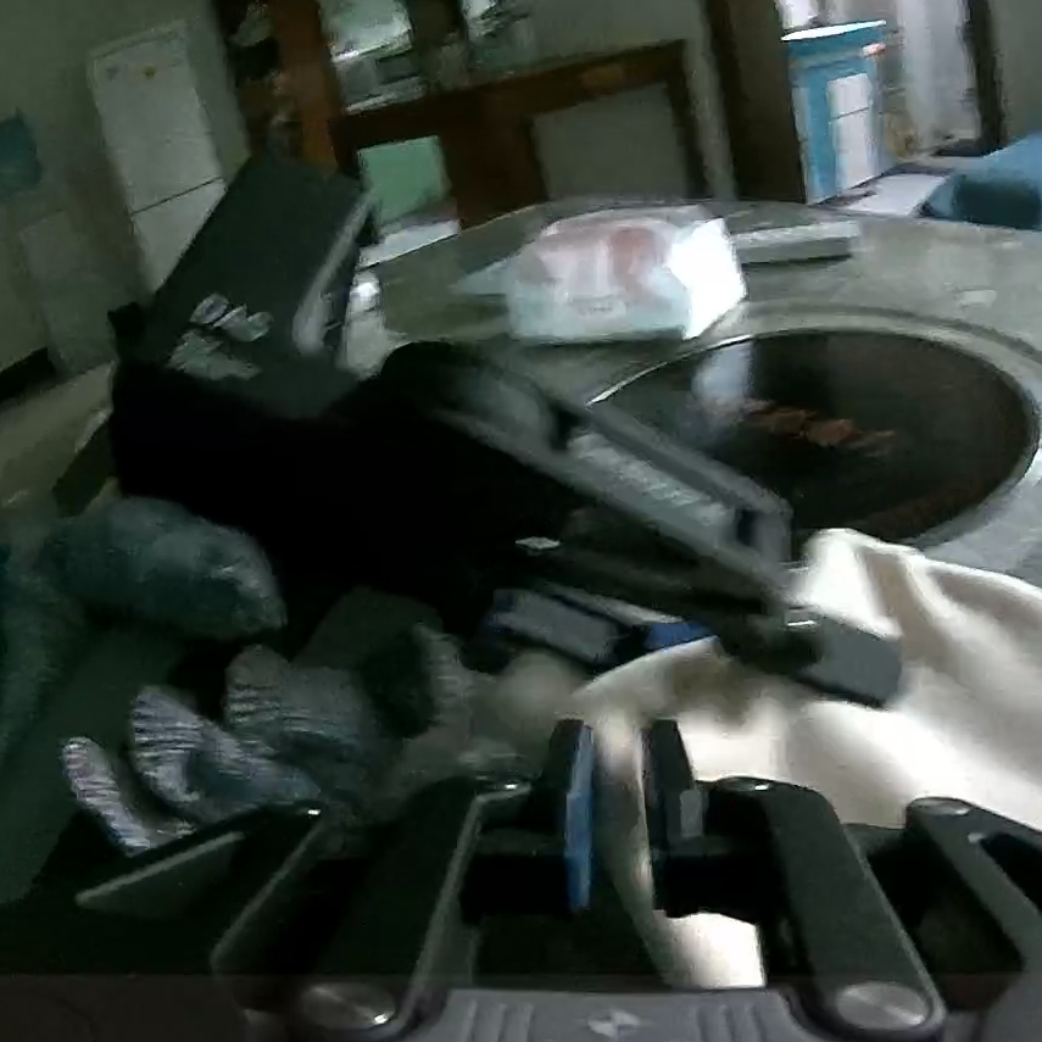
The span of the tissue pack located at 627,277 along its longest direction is 15 cm.
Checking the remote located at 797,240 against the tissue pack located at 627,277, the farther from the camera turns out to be the remote.
